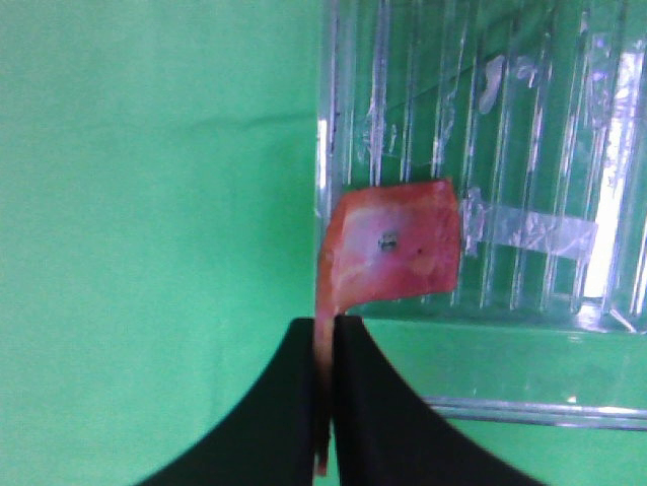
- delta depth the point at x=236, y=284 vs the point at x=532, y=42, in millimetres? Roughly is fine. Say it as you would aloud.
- thirty-three millimetres
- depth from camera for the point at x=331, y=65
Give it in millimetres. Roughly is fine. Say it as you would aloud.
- one hundred seventy-four millimetres
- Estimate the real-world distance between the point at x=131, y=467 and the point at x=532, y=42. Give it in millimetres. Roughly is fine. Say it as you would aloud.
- two hundred thirty-four millimetres
